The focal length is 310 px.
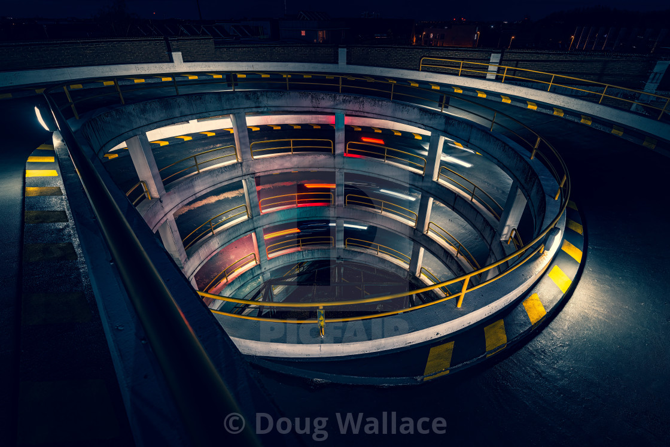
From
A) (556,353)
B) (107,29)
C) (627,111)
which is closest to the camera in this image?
(556,353)

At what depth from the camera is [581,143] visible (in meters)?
11.2

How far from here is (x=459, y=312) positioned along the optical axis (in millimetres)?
5055

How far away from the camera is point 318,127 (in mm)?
22047

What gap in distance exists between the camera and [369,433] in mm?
3715

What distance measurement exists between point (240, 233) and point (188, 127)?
8.40m

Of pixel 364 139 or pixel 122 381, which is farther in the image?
pixel 364 139

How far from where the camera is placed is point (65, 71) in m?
16.2

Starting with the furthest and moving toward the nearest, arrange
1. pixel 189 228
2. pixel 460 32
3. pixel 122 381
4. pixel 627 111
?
pixel 460 32
pixel 189 228
pixel 627 111
pixel 122 381

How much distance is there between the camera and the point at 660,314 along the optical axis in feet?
16.4

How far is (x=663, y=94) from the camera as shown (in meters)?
15.3

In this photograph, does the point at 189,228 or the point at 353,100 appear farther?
the point at 189,228

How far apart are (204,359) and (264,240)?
16439 mm

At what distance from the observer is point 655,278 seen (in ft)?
18.4

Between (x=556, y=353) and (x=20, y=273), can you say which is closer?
(x=20, y=273)

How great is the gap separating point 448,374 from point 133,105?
38.6ft

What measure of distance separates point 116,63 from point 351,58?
13.6m

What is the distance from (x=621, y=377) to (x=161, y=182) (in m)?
13.6

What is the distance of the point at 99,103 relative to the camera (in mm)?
11359

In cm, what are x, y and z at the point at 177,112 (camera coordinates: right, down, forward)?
(-579, -409, 1143)

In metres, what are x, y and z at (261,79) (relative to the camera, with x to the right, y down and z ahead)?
(-4.41, -8.60, 18.55)

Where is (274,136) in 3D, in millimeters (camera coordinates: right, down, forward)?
(-3899, -5625, 20172)

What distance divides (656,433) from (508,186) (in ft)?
40.3
